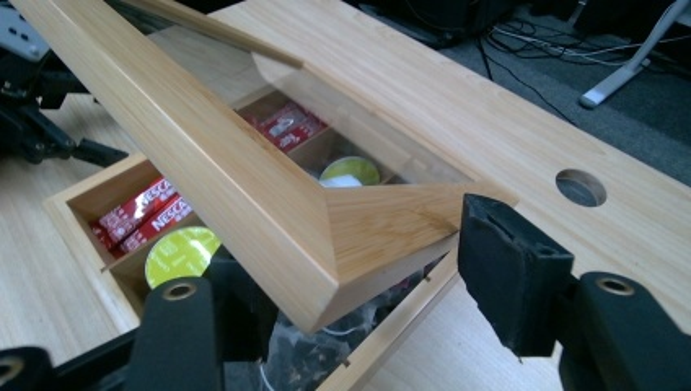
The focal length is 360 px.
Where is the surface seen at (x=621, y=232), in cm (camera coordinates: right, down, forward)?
(25.9, 3.4, 32.9)

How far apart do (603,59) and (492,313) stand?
2.070 meters

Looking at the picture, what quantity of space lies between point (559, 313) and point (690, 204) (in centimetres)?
41.3

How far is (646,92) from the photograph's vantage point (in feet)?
4.973

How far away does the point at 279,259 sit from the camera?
66mm

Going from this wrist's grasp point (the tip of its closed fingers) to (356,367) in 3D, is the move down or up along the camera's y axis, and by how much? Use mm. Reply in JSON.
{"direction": "down", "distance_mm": 83}

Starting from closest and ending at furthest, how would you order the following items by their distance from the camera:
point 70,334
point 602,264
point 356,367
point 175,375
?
point 175,375 → point 356,367 → point 70,334 → point 602,264

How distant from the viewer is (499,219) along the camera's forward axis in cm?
8.2

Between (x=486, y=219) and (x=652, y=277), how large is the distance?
323 mm

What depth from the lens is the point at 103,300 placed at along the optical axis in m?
0.201

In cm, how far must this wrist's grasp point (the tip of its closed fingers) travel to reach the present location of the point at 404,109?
33.2

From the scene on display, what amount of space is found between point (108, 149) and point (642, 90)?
1.967 m

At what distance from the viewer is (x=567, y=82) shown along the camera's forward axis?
1.544 m

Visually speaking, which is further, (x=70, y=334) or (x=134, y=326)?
(x=70, y=334)

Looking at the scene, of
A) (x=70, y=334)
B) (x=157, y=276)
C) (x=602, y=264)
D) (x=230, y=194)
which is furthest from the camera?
(x=602, y=264)

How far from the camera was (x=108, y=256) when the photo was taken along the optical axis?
235mm

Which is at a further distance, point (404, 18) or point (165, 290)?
point (404, 18)

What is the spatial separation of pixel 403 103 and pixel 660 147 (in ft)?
4.668

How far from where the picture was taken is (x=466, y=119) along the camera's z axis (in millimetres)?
415

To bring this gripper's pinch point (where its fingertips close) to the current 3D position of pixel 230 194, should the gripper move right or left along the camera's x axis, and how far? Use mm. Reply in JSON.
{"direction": "left", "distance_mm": 32}

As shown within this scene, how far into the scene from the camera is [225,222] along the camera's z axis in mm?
73

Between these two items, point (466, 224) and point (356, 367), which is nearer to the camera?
point (466, 224)

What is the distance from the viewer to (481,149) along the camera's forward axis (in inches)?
15.23

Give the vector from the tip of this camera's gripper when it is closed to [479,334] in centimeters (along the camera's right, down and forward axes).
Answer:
(9.4, 10.0, 15.6)

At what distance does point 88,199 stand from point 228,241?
0.239 m

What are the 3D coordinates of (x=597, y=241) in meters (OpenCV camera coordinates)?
(0.231, 0.043, 0.322)

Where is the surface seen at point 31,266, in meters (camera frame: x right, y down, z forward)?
(-0.258, 0.058, 0.289)
